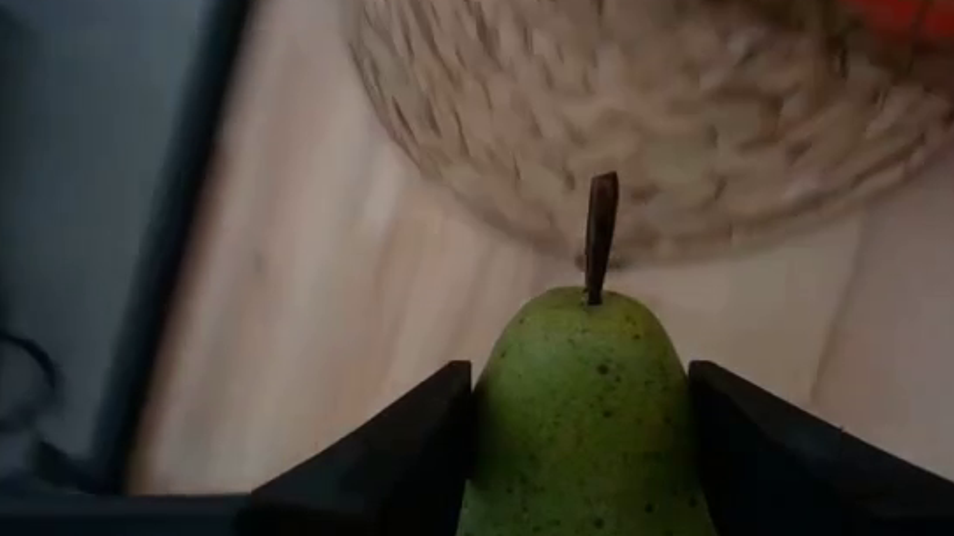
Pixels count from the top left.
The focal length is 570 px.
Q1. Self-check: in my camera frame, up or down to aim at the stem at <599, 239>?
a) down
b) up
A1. b) up

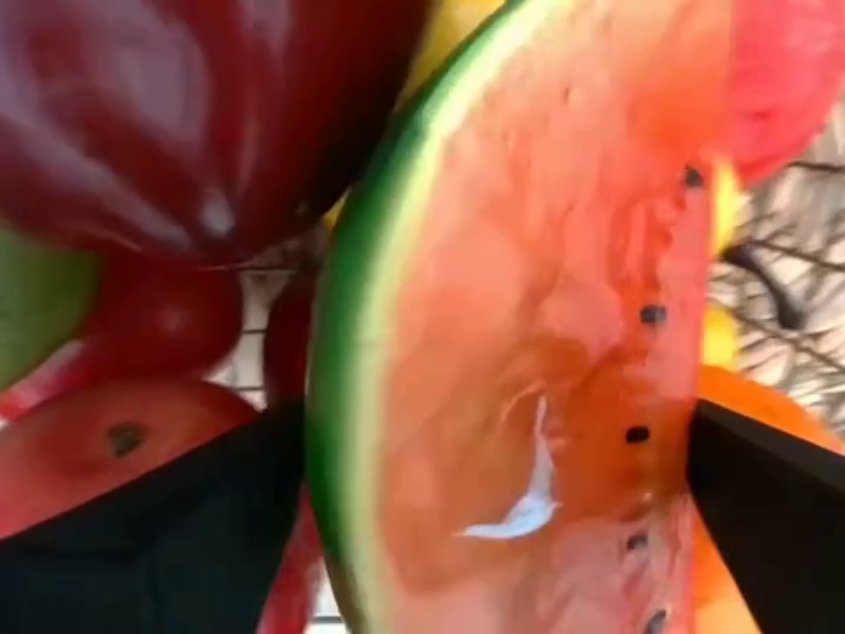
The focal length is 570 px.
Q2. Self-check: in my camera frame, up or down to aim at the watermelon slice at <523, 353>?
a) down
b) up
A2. b) up

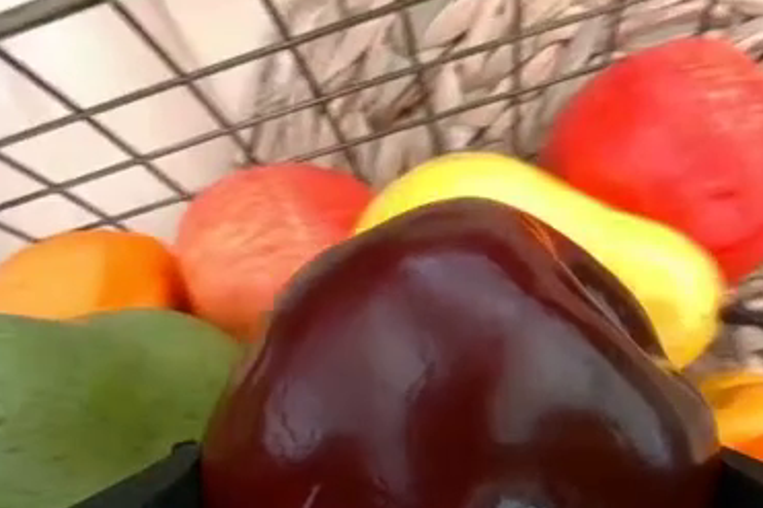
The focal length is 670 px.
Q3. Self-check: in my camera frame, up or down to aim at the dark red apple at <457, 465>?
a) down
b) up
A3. b) up

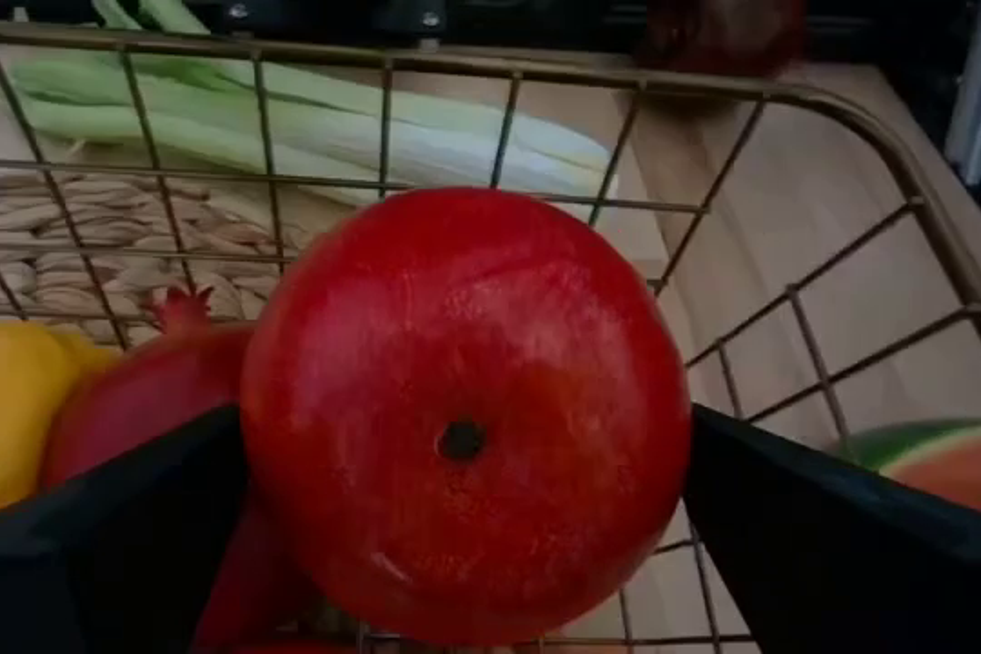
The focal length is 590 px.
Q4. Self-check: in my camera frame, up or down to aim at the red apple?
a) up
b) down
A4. a) up

